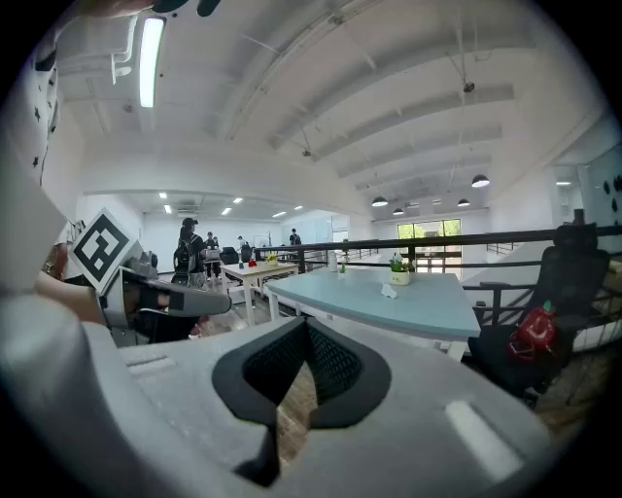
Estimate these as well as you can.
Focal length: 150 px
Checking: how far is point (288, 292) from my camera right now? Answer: About 2.9 feet.
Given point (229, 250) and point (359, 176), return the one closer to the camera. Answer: Point (229, 250).
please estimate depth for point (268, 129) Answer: About 8.7 feet.
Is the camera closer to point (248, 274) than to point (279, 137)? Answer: Yes.
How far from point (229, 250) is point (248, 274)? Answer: About 7.7 feet.
